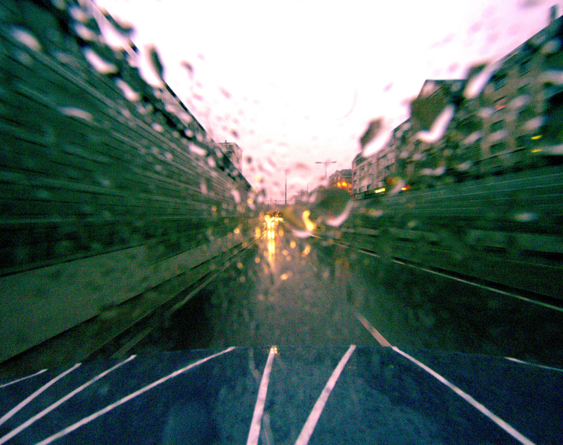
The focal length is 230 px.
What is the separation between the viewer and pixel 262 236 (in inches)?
1309

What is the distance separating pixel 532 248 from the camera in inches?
519

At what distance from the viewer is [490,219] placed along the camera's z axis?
51.9 ft

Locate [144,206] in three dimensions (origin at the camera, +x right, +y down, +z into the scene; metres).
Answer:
(-3.02, -0.35, 5.04)

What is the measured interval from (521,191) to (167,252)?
730 inches

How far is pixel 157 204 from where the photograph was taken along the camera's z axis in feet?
18.3

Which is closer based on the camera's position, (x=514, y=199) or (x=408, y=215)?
(x=514, y=199)

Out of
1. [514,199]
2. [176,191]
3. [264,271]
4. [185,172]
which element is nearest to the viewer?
[176,191]

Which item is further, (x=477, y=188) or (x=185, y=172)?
(x=477, y=188)

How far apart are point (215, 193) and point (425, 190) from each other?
20291 millimetres

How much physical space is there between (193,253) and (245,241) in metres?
13.7

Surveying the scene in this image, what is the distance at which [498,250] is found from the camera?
50.2 feet

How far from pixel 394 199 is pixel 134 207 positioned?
94.4 feet

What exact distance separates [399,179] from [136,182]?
5790cm

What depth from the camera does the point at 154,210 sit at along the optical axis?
212 inches

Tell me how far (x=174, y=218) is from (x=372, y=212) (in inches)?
1286

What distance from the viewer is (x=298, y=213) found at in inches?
2408

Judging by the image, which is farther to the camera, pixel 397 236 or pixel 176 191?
pixel 397 236

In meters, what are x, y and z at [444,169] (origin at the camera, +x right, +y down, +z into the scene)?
(26.00, -8.42, 38.94)

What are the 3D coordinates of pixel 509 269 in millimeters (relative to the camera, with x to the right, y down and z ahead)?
(13523, 2825, 14443)

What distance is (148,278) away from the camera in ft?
16.3

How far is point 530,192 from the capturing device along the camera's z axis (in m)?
13.4

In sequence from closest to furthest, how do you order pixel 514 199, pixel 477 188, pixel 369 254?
1. pixel 369 254
2. pixel 514 199
3. pixel 477 188
